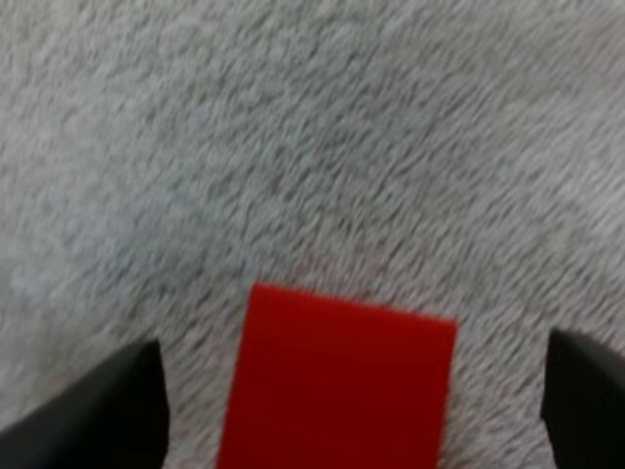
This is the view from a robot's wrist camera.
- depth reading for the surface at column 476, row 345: 15 cm
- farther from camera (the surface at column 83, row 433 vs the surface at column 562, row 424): the surface at column 562, row 424
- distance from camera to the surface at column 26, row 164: 16 cm
